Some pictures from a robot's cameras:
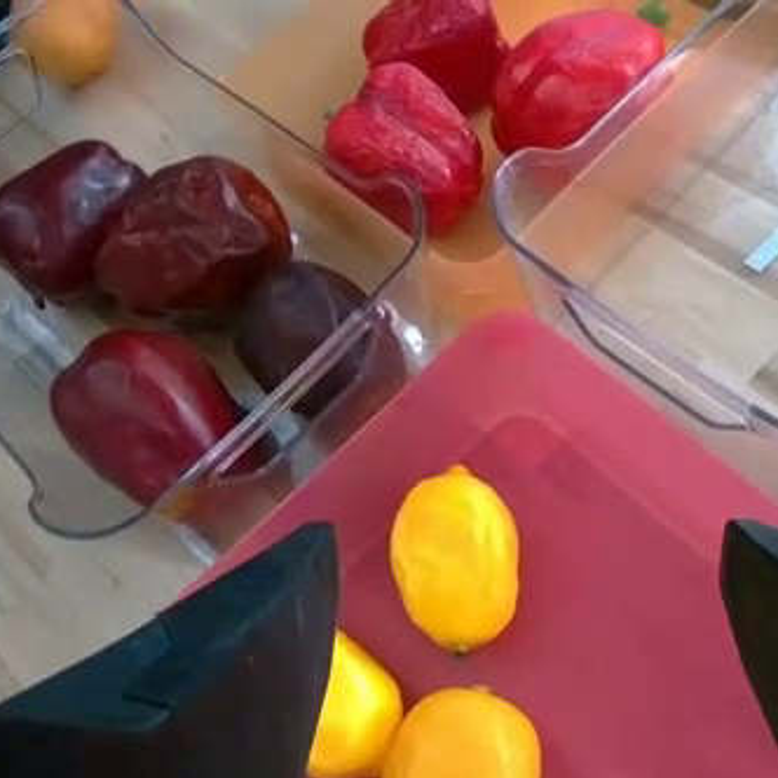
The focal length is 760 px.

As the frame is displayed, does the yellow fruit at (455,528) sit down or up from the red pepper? down
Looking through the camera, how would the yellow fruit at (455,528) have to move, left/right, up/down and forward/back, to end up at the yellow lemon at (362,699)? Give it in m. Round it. 0.03 left / 0.06 down / 0.01 back
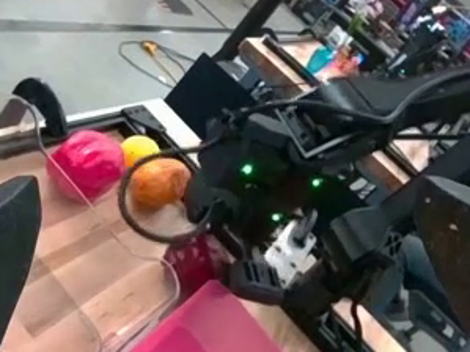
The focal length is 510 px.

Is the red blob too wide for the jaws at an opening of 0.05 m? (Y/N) Y
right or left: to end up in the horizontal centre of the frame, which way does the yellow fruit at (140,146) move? right
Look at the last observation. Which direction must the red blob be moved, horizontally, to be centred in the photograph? right
